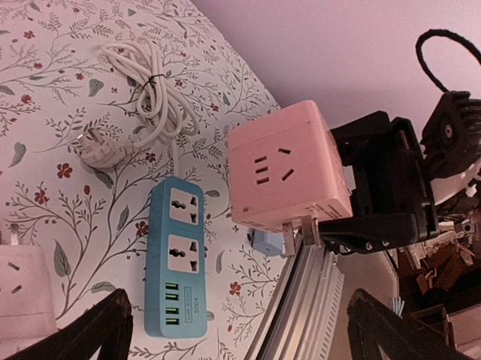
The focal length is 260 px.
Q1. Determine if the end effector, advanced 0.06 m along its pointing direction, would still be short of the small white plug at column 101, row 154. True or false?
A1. True

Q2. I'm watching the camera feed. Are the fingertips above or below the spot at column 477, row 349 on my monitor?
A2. Above

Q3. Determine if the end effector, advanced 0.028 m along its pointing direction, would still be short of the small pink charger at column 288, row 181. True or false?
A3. True

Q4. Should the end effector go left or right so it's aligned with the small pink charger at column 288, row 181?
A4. Right

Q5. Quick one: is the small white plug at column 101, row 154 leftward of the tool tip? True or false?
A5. True

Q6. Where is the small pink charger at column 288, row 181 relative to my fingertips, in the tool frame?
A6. 0.024 m right, 0.032 m up, 0.050 m forward

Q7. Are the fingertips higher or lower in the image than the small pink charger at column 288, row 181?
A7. Lower

